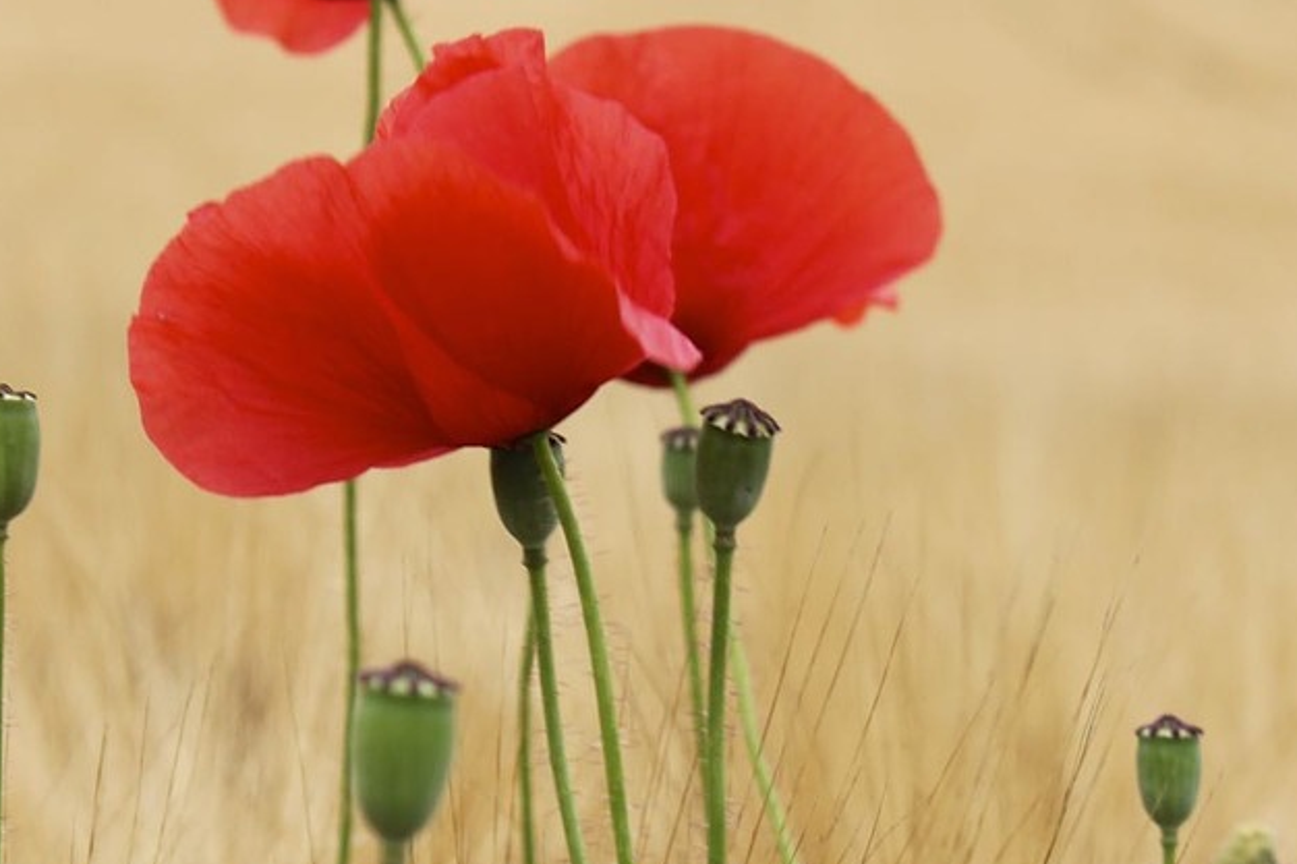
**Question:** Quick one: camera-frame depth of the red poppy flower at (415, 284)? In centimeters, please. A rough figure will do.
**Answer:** 48

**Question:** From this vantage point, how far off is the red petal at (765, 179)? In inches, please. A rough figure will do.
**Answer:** 22

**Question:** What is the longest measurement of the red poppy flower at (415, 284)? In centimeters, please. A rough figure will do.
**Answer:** 7

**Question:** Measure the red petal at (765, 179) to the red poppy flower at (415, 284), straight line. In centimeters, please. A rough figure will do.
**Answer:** 8

